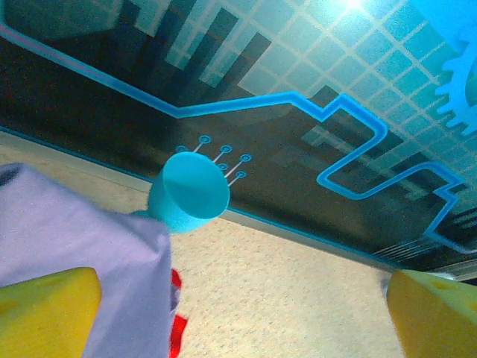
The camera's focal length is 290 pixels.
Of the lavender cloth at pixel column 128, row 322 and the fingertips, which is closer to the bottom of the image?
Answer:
the lavender cloth at pixel column 128, row 322
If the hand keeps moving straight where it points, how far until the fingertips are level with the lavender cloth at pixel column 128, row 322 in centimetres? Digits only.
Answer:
9.0
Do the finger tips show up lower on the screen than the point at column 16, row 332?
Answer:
no
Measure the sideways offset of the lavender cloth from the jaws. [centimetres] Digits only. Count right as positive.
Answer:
-9.5
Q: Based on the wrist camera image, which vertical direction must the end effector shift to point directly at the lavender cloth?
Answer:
down
